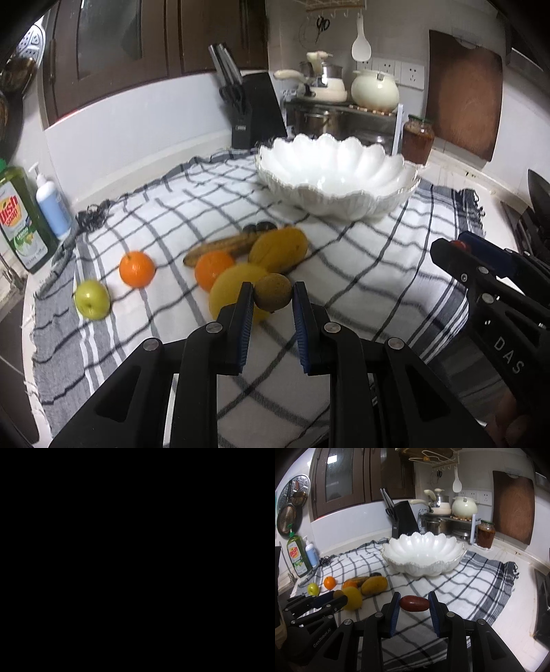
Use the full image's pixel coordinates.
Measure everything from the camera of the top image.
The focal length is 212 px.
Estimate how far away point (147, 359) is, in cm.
5.2
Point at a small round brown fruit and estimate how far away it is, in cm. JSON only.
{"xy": [273, 297], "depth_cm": 11.2}
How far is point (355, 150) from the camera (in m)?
0.42
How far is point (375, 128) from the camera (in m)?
0.64
